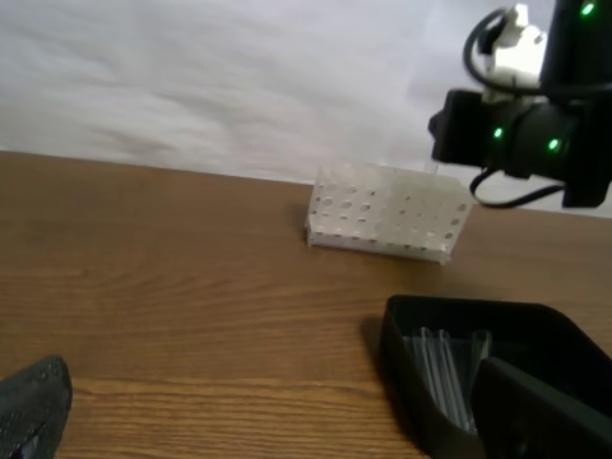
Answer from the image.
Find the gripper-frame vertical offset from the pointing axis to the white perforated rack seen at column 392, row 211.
In the end effector's frame, the vertical correction needed to align with the white perforated rack seen at column 392, row 211 is 12.4 cm down.

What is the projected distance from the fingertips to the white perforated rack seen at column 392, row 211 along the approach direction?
The fingertips would draw even with the white perforated rack seen at column 392, row 211 after a forward move of 38.6 cm.

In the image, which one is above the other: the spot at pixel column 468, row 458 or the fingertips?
The fingertips appear above the spot at pixel column 468, row 458 in the image.

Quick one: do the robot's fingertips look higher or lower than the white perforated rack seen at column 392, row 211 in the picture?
In the picture, the robot's fingertips appear lower than the white perforated rack seen at column 392, row 211.

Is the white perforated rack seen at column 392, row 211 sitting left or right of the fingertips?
To line up with the white perforated rack seen at column 392, row 211, the gripper must shift right.

